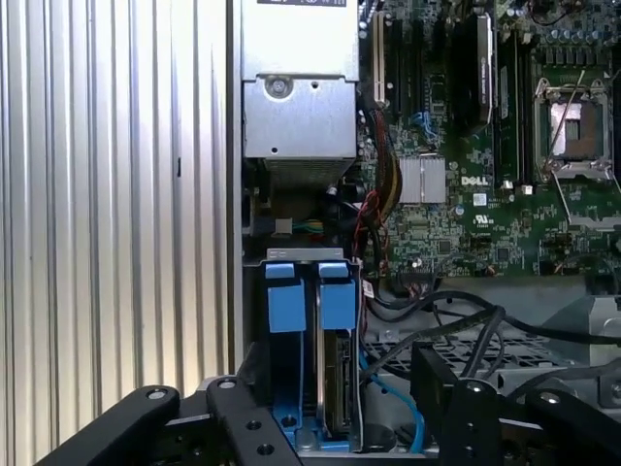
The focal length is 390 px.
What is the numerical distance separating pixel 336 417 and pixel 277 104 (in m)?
0.184

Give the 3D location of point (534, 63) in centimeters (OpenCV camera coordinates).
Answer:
(21.8, -17.0, 37.0)

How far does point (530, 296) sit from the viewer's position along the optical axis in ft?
1.264

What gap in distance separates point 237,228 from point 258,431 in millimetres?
132

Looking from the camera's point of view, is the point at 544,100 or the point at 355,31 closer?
the point at 355,31

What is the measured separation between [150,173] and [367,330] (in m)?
0.257

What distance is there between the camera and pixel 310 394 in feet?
0.835

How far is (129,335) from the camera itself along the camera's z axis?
0.362 metres

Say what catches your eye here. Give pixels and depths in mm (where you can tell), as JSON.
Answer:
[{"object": "disk", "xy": [335, 383], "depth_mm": 226}, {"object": "blue wire", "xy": [392, 388]}]

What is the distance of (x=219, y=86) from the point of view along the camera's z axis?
0.375 m

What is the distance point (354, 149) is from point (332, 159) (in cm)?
1.4

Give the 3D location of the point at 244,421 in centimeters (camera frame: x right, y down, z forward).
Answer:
(-1.6, 4.4, 9.1)

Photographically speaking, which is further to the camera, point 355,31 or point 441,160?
point 441,160

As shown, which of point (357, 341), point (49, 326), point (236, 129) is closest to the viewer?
point (236, 129)

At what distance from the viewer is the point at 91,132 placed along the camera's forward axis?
36.3 cm

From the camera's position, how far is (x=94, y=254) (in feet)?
1.186

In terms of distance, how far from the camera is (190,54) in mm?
374

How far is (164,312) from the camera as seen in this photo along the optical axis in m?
0.366
